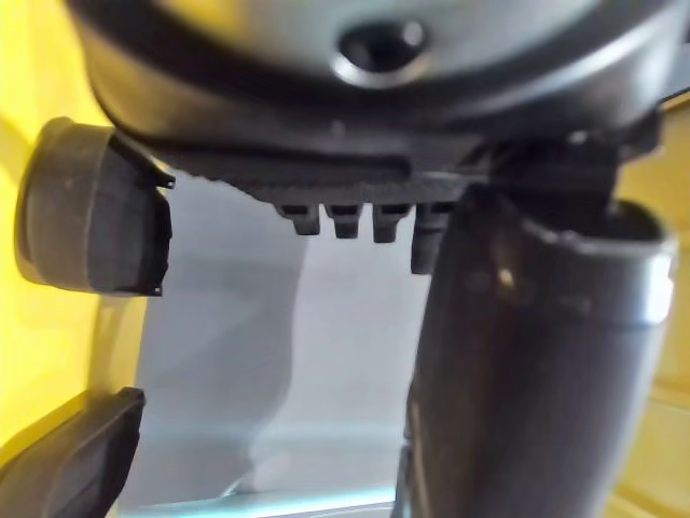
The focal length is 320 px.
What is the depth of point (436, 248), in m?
0.129
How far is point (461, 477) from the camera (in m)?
0.061
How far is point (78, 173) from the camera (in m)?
0.221
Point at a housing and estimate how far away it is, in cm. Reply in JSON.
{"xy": [91, 210], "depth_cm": 22.6}
